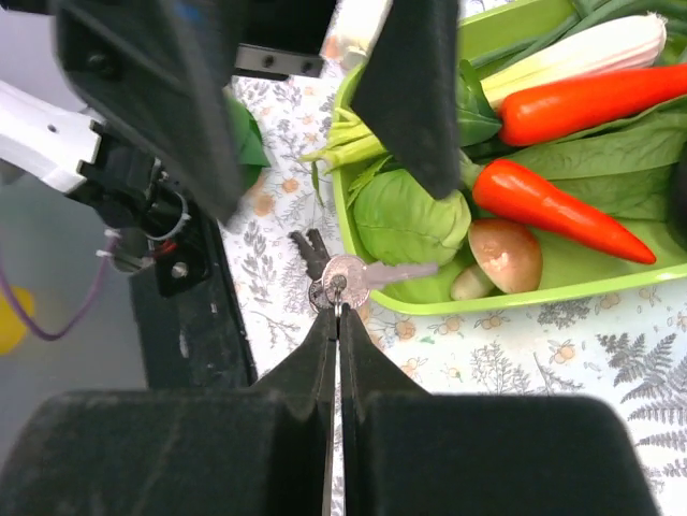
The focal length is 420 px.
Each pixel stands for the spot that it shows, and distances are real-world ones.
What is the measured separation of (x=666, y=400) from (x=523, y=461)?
0.374 m

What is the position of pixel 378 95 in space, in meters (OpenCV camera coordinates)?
(0.015, -0.074, 0.187)

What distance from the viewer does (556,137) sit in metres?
0.339

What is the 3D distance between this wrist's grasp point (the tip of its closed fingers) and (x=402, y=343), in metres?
0.255

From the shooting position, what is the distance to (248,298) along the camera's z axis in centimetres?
46.0

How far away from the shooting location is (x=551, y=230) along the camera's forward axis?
1.089 ft

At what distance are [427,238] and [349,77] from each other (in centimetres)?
19.7

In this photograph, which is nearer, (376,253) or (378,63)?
(378,63)

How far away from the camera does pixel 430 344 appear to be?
1.255ft

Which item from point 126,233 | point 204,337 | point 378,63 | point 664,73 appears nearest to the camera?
point 378,63

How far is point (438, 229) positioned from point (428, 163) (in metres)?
0.165

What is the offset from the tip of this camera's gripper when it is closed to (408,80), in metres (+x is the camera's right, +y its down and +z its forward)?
(0.028, -0.094, 0.022)

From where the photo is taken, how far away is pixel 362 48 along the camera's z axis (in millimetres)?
467

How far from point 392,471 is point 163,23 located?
116mm

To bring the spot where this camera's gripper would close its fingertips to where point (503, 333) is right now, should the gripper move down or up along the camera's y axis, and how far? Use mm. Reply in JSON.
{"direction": "down", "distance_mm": 43}

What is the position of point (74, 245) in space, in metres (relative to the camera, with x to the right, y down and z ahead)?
(-0.377, -0.024, 0.584)

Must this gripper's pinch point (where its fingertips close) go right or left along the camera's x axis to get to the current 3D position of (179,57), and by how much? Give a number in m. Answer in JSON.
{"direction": "left", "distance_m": 0.039}

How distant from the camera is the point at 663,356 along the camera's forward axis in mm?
323

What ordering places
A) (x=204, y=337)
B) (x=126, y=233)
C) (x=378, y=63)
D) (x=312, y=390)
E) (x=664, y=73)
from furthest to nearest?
1. (x=126, y=233)
2. (x=204, y=337)
3. (x=664, y=73)
4. (x=378, y=63)
5. (x=312, y=390)

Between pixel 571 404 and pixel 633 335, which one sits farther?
pixel 633 335

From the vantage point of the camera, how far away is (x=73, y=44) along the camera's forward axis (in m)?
0.124

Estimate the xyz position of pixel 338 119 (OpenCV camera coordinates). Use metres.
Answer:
(-0.005, -0.134, 0.397)

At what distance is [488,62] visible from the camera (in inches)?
16.44

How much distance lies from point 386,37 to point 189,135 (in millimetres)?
108

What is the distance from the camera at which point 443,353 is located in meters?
0.376

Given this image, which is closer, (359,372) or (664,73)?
(359,372)

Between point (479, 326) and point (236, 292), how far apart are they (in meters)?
0.259
